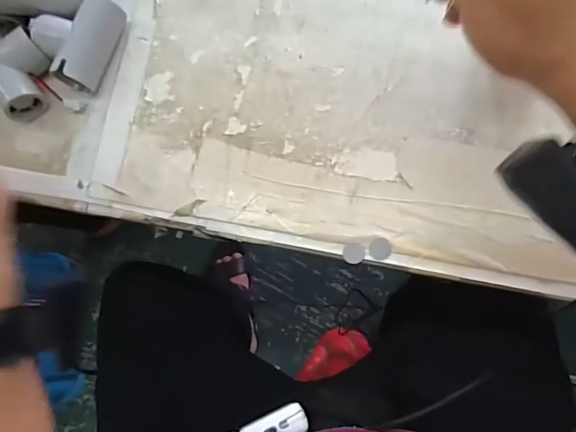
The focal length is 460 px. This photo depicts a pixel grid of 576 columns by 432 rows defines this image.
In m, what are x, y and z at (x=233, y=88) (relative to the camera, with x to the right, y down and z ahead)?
(-0.044, -0.108, 0.402)

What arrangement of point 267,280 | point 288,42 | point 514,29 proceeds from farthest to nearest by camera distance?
1. point 267,280
2. point 288,42
3. point 514,29

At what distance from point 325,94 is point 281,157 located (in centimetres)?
6.5

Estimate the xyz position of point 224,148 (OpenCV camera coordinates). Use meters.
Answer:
(-0.051, -0.056, 0.395)

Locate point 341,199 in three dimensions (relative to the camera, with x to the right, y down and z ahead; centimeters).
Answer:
(4.4, -1.3, 37.0)

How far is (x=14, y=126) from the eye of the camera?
1.396ft

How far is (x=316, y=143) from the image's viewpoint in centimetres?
38.4

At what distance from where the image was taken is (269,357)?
1.097 metres

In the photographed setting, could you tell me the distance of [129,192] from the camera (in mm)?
405

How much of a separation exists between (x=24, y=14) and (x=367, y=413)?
446 mm

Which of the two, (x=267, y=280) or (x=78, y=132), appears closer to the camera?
(x=78, y=132)

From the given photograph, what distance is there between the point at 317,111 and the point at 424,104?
89 millimetres

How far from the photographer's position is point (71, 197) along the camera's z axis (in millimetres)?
403

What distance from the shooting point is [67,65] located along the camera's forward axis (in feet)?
1.308

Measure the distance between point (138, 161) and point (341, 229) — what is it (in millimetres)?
181

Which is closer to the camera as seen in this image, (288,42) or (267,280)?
(288,42)

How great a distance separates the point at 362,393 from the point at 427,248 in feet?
0.567

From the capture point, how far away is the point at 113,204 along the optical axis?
408mm

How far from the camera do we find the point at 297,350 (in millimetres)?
1079

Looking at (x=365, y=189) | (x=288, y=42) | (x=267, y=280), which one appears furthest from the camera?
(x=267, y=280)

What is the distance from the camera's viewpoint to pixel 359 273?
1.089 meters

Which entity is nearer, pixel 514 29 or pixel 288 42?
pixel 514 29

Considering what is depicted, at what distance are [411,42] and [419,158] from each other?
10.2 cm
